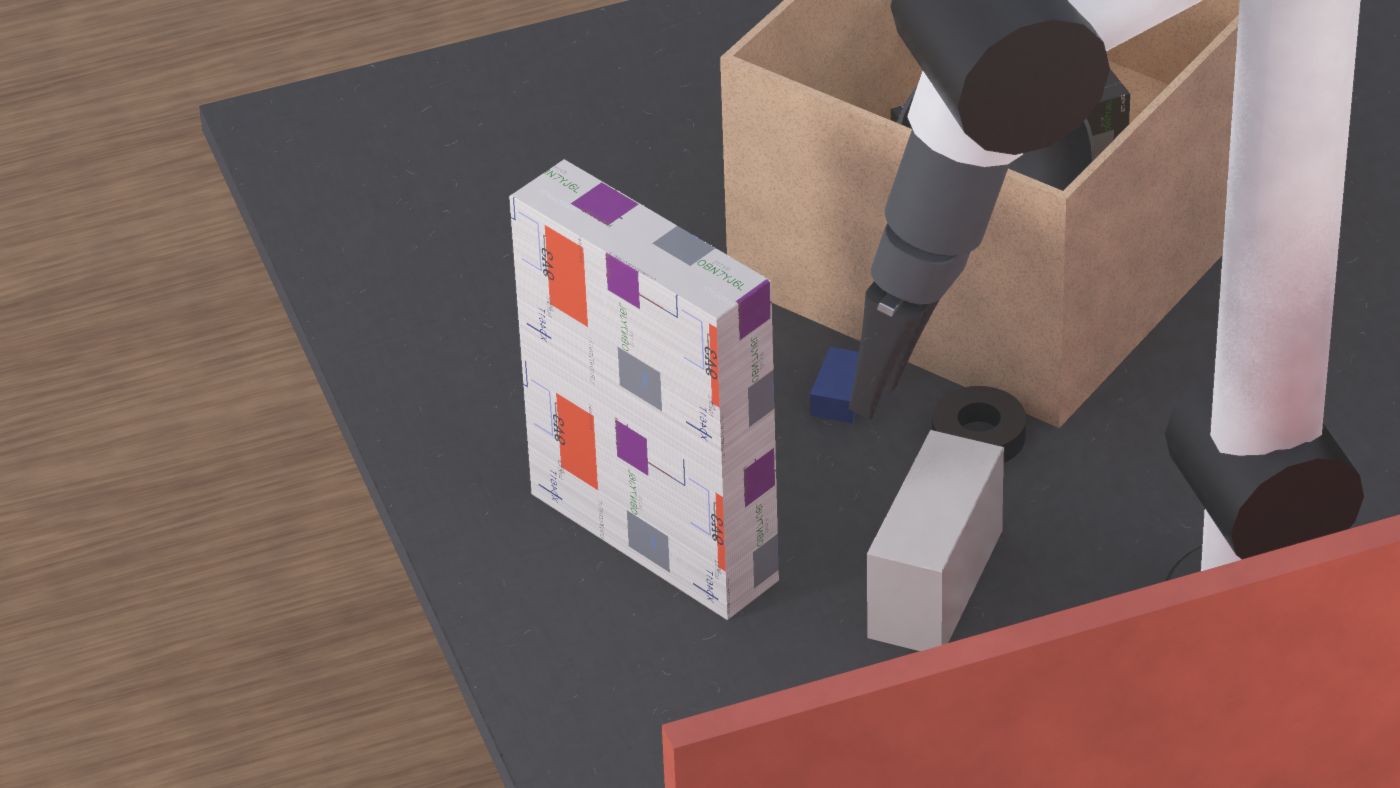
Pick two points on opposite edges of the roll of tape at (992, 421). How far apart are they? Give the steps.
True size ≈ 7.1 cm
Opposite edges: (941, 398), (1025, 436)
Size in pixels = √((1025 - 941)² + (436 - 398)²) = 92 px
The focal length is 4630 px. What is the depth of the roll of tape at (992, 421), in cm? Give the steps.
Distance = focal length × true size / size in pixels = 4630 × 7.1 / 92 = 357.3 cm
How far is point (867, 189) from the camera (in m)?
3.40
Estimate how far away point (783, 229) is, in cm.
348.6
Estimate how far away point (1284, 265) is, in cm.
299.0
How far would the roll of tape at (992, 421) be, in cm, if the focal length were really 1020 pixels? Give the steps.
Distance = focal length × true size / size in pixels = 1020 × 7.1 / 92 = 78.7 cm
